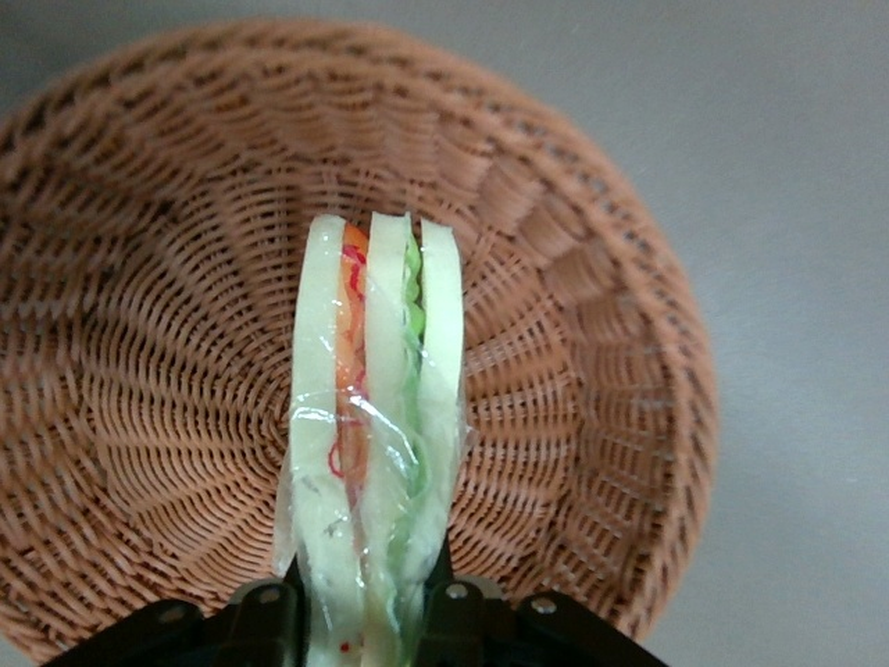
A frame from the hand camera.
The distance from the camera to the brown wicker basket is 208 millimetres.
